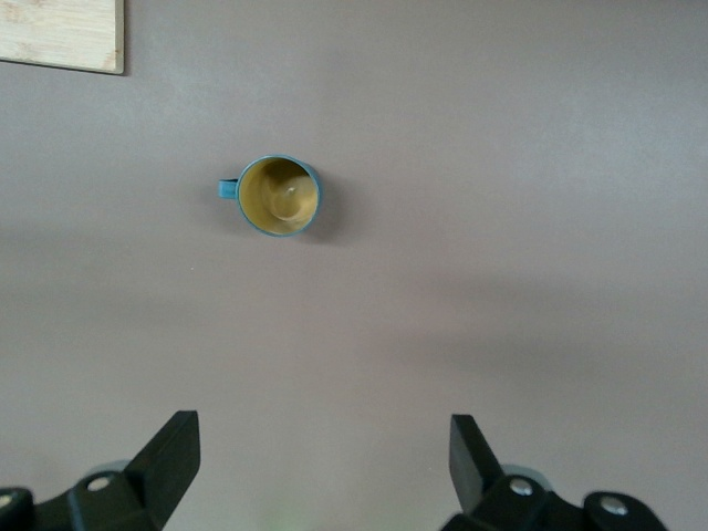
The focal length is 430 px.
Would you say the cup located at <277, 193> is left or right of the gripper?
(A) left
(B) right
(A) left
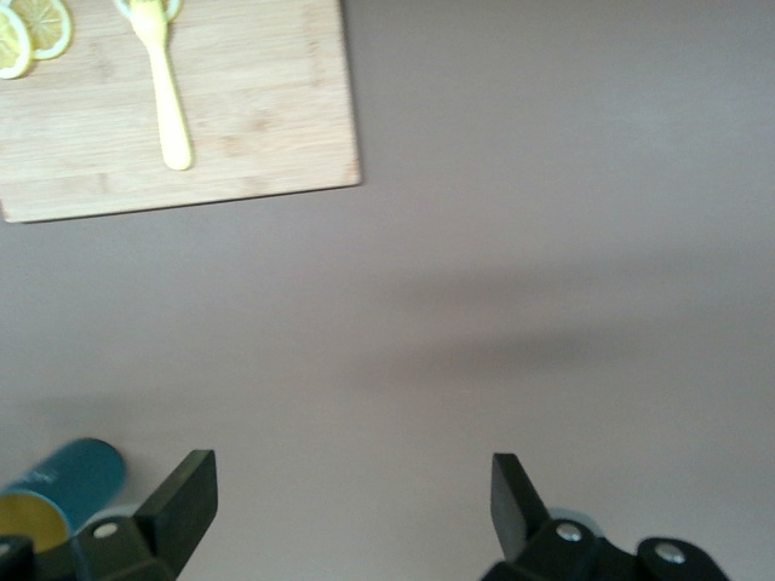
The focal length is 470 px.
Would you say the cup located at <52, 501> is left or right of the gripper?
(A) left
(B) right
(A) left
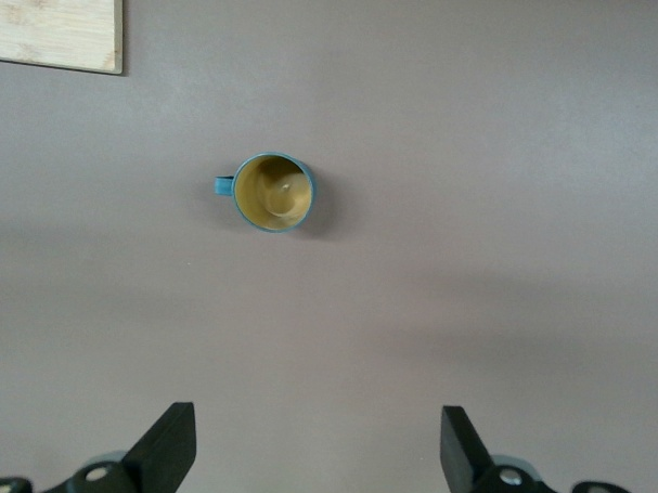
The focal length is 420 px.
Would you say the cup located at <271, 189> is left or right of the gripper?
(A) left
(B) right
(A) left
